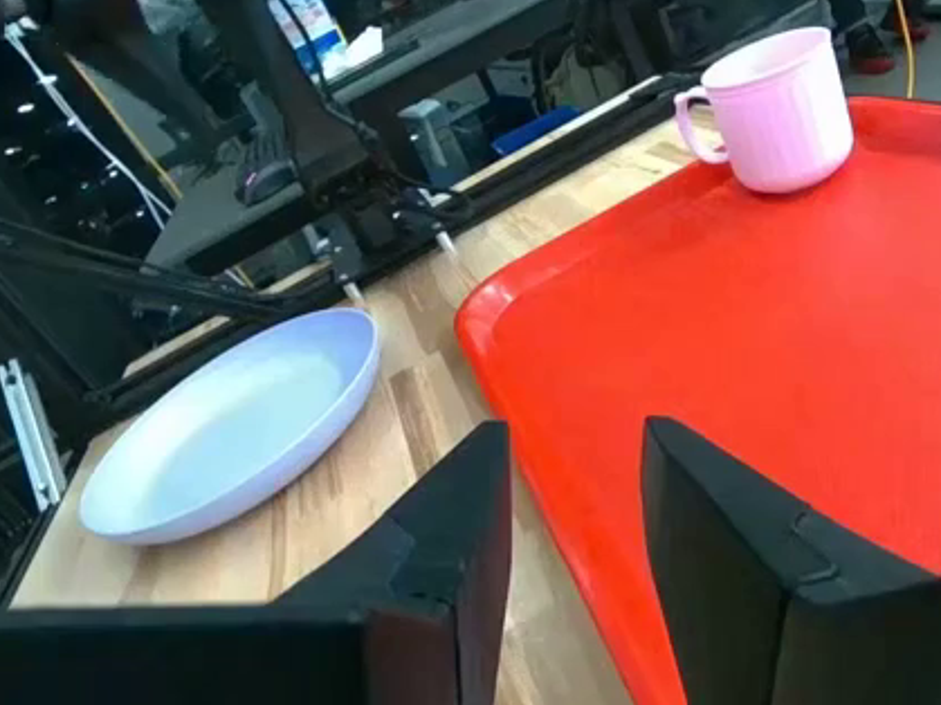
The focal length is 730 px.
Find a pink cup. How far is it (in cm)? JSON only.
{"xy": [771, 88], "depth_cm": 47.2}
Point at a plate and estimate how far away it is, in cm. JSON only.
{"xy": [252, 418], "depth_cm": 60.8}
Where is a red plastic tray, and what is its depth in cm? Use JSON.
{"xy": [921, 328], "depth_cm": 34.6}
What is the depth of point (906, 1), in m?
2.989
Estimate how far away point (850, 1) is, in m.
2.760
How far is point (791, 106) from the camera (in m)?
0.477
